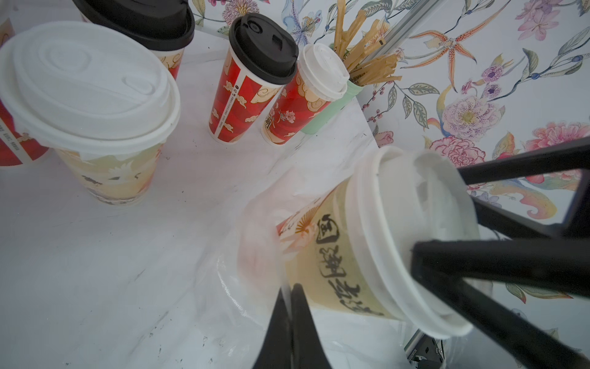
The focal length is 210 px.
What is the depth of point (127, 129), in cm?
13.0
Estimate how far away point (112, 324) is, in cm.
21.3
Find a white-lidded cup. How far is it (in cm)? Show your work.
Pixel: (91, 95)
Edge pixels: (50, 147), (137, 42)
Size in the image = sqrt((137 - 50)**2 + (147 - 42)**2) = 136 px
Real size ~ 8.3 cm
Depth = focal length * real size / size in the image = 210 * 8.3 / 136 = 12.8 cm
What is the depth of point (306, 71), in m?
0.281
